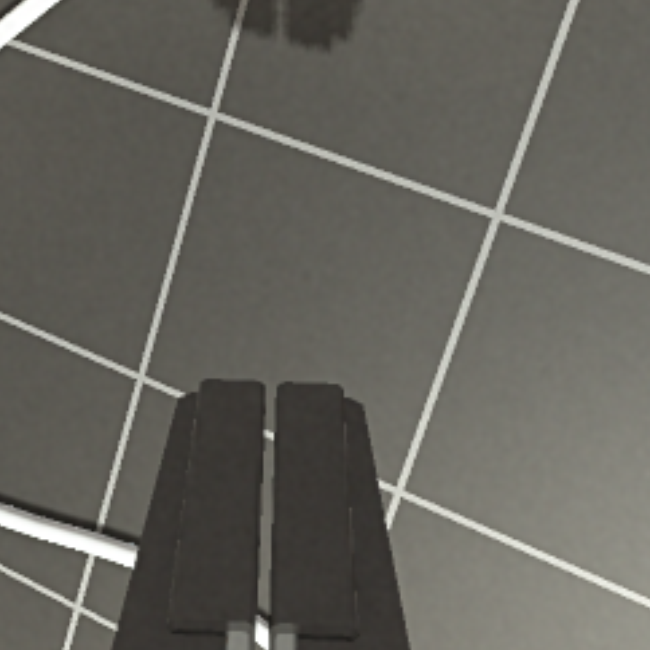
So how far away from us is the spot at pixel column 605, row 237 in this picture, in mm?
159 millimeters.

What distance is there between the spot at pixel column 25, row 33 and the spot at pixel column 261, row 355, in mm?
Somewhere around 68 millimeters.

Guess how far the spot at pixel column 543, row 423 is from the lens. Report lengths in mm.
That's 168 millimeters.

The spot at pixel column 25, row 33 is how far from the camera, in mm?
Close to 178 millimeters.

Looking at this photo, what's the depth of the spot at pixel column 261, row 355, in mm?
That's 180 millimeters.

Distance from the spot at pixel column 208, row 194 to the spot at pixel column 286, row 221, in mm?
Around 14 millimeters.

